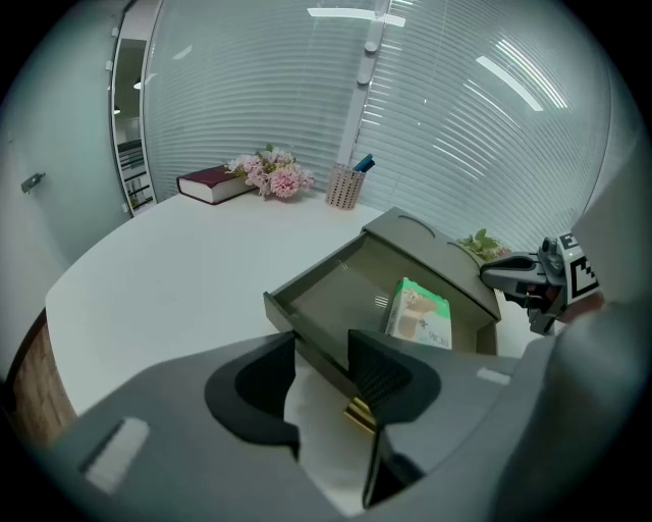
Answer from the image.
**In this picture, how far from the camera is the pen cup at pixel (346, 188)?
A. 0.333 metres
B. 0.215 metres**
A.

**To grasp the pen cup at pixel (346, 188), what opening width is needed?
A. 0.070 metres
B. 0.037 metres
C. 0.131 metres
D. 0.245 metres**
A.

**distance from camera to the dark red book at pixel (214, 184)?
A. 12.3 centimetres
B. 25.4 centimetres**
B.

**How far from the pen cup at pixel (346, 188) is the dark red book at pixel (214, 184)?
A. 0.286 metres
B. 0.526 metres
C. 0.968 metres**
A.

